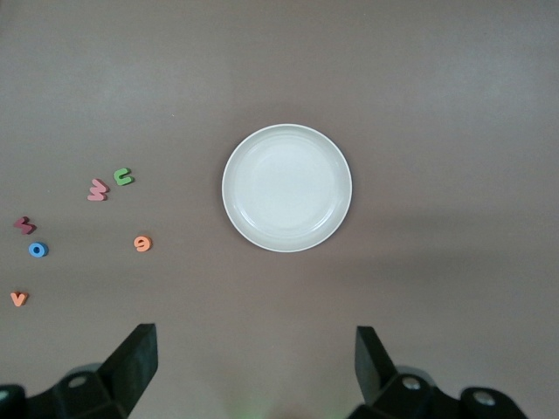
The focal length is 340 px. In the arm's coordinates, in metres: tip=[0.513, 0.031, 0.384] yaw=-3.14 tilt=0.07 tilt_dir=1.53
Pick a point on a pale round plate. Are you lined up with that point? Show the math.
Pale round plate: pixel (286, 187)
Going straight down, the gripper lands at: (273, 204)
Offset right in the picture ≈ 0.021 m
Offset up in the picture ≈ 0.027 m
Picture right, in the arm's axes = (cos(yaw), sin(yaw)) = (cos(-3.14), sin(-3.14)) = (-1.000, -0.002)
Picture up, in the arm's axes = (-sin(yaw), cos(yaw)) = (0.002, -1.000)
Move = offset right · picture right + offset up · picture up = 0.021 · (-1.000, -0.002) + 0.027 · (0.002, -1.000) = (-0.021, -0.027) m
New position = tip + move = (0.513, 0.031) + (-0.021, -0.027) = (0.492, 0.004) m
Length of the move = √((-0.021)² + (-0.027)²) = 0.034 m
Lined up (within 0.02 m)? 0.034 ≥ 0.02, so no
